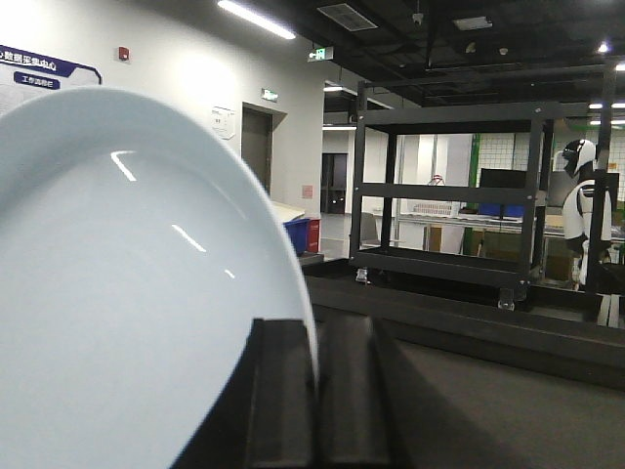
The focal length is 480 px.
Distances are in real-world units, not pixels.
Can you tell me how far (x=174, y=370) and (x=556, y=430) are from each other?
0.75m

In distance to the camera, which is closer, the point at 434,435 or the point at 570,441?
the point at 434,435

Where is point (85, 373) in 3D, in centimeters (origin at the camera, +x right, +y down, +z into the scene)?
(-7.3, 5.0, 15.8)

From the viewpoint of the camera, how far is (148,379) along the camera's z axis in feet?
0.51

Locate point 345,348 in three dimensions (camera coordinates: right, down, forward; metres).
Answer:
(0.007, 0.027, 0.099)

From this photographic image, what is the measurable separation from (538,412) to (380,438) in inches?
32.87

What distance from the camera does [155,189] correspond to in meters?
0.17

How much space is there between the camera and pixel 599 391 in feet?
2.85

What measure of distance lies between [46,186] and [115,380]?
0.07m

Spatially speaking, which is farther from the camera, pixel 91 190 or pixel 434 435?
pixel 91 190

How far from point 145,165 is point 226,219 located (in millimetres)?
36

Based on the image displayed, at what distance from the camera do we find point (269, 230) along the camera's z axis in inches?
5.66

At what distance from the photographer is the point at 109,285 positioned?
0.534ft

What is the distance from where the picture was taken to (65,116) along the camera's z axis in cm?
16.5

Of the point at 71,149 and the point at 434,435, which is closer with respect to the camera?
the point at 434,435

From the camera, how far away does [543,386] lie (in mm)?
882

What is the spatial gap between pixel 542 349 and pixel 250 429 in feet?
3.34

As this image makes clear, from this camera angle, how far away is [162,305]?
15.8 centimetres

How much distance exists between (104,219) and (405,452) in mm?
135

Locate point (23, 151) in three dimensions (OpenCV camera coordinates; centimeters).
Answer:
(-10.0, -2.3, 16.9)

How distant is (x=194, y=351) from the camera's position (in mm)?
153

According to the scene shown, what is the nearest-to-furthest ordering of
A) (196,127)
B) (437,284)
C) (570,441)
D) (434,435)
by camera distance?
1. (434,435)
2. (196,127)
3. (570,441)
4. (437,284)

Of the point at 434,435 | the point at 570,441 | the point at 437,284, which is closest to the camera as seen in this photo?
the point at 434,435
